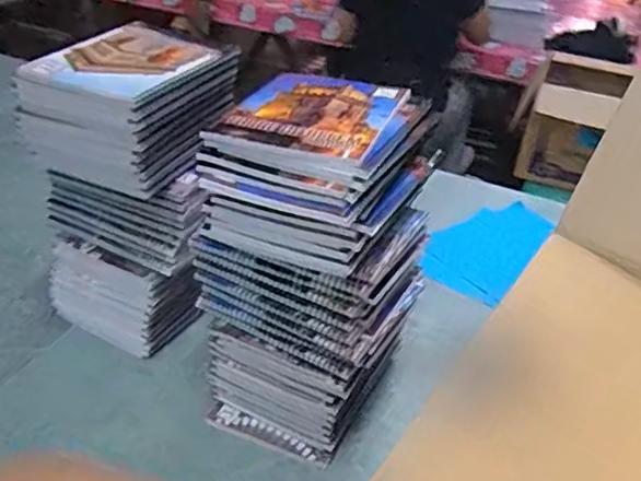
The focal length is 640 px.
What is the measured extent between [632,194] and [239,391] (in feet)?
1.508

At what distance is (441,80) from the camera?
2.241 m

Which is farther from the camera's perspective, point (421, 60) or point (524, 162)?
point (421, 60)

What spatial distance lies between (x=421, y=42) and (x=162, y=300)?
5.606 feet

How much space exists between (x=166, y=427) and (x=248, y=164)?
33.3 cm

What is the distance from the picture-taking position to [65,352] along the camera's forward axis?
859 mm

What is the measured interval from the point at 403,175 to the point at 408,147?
0.110 feet

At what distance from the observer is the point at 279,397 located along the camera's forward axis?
706 mm

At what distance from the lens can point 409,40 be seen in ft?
7.259

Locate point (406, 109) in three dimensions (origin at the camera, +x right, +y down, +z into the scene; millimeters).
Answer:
(87, -133, 656)

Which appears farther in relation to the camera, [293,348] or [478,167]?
[478,167]

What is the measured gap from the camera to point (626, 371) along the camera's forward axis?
0.440 meters

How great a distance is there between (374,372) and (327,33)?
192.8 cm

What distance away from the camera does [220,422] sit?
2.406 feet

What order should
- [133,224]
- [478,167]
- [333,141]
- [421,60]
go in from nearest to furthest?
[333,141] → [133,224] → [421,60] → [478,167]

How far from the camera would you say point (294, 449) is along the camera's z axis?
2.354 feet

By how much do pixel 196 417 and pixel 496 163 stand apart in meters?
1.992

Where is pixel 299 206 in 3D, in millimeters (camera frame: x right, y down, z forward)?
(-19, -31, 585)

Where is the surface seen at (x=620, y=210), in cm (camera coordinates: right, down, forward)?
(27.0, -2.7, 57.9)

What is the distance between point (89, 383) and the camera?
0.861 metres

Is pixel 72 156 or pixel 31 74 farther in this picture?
pixel 72 156

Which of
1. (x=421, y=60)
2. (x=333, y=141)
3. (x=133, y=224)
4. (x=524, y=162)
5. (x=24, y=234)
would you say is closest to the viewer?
(x=333, y=141)

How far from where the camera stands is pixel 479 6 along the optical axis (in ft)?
7.117
